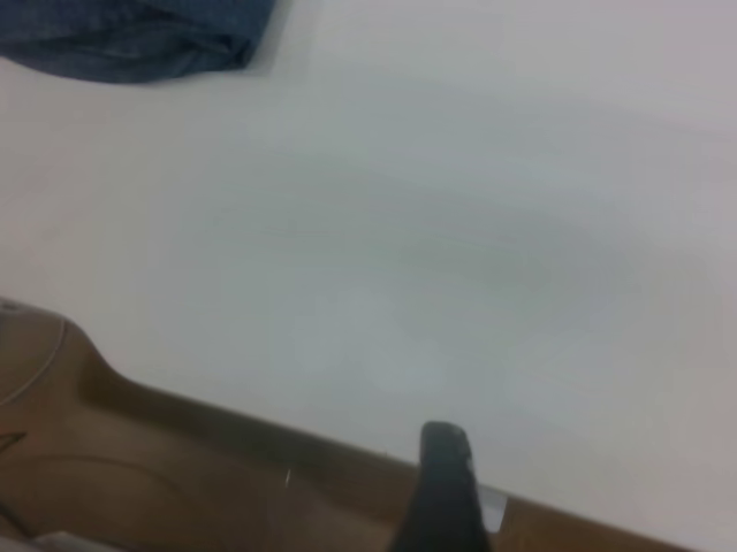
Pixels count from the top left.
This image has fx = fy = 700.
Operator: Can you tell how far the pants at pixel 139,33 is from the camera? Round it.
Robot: I'd say 46 centimetres.
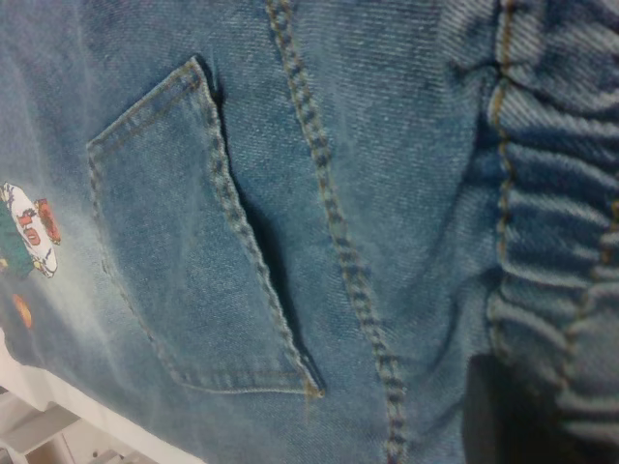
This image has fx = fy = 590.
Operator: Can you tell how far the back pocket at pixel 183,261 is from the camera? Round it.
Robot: I'd say 25 centimetres.
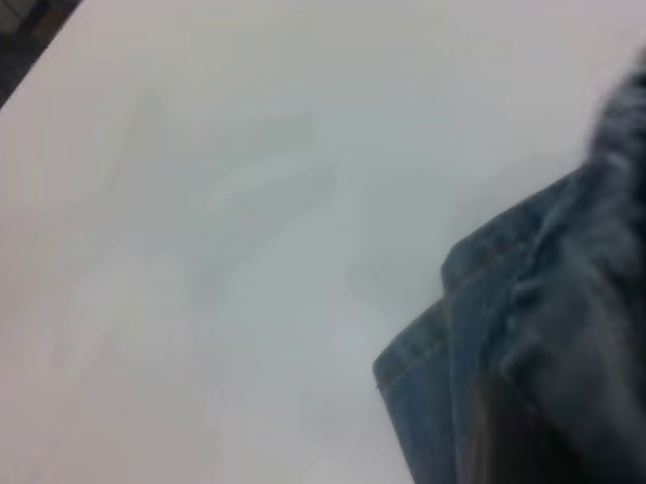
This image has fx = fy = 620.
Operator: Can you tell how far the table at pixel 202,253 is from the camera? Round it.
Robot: I'd say 38 centimetres.
